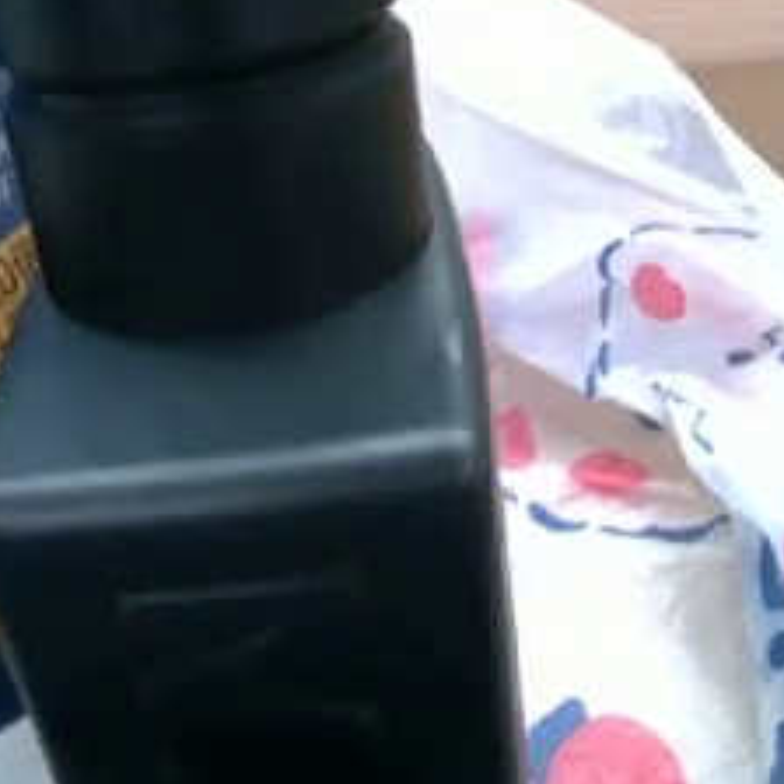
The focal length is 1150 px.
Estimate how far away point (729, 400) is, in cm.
18.5
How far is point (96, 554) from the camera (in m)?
0.070
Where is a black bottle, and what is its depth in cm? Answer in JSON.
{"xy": [232, 509], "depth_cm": 6.9}
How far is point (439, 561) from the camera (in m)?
0.070
